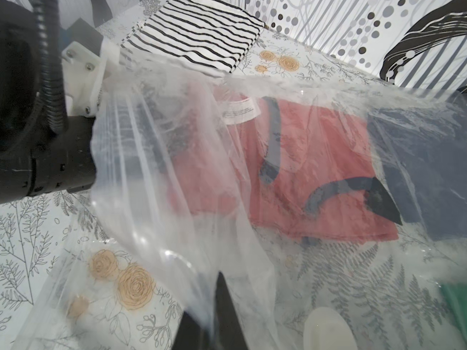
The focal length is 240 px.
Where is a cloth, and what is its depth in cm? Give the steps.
Location: (203, 30)
Edges: (148, 18), (254, 42)
Apparent size = √((254 − 148)² + (42 − 18)²) = 109 px
True size ≈ 20.7 cm
Depth = focal length × true size ÷ apparent size = 240 × 20.7 ÷ 109 = 45.6 cm
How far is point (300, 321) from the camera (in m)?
0.234
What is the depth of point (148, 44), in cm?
42.8
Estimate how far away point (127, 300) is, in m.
0.233
